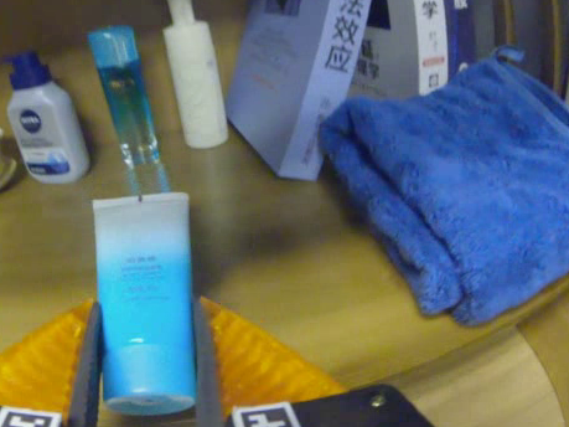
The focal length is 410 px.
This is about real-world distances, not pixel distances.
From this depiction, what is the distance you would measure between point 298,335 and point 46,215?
0.223 metres

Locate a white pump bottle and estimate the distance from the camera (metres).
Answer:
(194, 66), 0.330 metres

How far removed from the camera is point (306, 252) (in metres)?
0.243

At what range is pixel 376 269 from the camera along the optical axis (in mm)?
227

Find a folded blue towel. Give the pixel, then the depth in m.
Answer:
[482,178], 0.189 m

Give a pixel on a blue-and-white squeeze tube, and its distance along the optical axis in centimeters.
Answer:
(144,296), 12.9 centimeters

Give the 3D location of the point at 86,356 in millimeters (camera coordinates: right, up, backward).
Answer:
(-52, -49, -99)

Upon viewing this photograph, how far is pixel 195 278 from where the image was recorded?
225 millimetres

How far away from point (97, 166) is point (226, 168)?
12.7 cm

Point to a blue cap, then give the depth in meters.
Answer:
[27, 72], 0.264 meters

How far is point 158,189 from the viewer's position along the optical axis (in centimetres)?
31.5

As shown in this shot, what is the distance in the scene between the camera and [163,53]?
14.35 inches

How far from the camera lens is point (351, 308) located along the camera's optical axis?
0.668 ft

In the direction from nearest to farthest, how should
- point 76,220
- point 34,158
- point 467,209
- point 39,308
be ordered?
1. point 467,209
2. point 39,308
3. point 76,220
4. point 34,158

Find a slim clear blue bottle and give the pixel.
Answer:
(127, 104)

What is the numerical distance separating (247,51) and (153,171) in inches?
6.51

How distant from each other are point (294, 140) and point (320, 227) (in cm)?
7.8

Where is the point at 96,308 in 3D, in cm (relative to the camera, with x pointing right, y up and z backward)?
(-6.3, -4.1, -12.9)

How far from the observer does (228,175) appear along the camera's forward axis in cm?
33.1

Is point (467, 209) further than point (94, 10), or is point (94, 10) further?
point (94, 10)

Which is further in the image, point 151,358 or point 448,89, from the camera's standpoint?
point 448,89

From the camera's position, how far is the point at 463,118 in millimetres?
240
